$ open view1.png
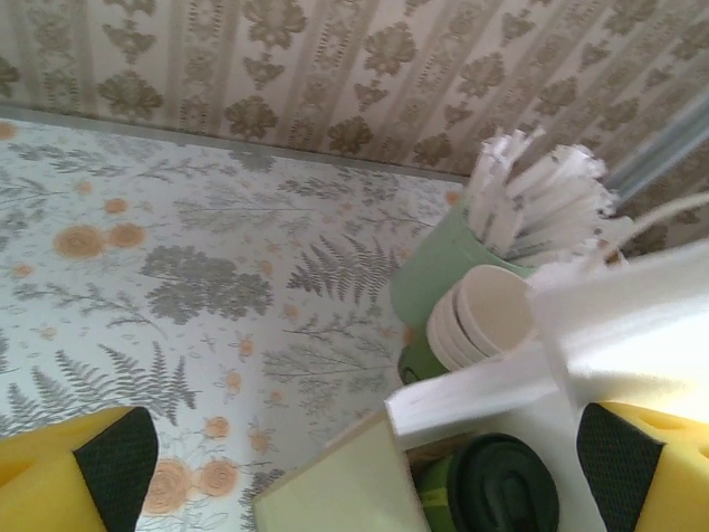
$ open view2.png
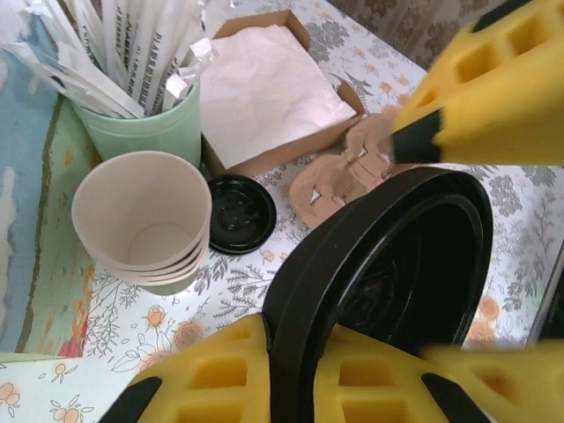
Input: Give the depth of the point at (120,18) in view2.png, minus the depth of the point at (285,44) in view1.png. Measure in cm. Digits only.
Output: -22.6
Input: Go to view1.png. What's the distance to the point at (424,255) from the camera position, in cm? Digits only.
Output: 46.0
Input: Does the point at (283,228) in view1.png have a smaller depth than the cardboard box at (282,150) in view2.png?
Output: no
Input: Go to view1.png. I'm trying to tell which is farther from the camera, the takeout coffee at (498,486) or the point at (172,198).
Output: point at (172,198)
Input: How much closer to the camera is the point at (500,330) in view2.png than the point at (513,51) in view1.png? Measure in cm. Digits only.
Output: 14.5
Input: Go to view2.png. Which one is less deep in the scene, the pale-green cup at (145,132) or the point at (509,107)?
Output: point at (509,107)
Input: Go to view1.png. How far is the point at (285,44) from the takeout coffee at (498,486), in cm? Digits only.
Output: 48.7
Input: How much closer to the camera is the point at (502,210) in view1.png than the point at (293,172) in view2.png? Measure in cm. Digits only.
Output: 9.8
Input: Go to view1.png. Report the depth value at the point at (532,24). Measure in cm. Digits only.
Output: 53.2
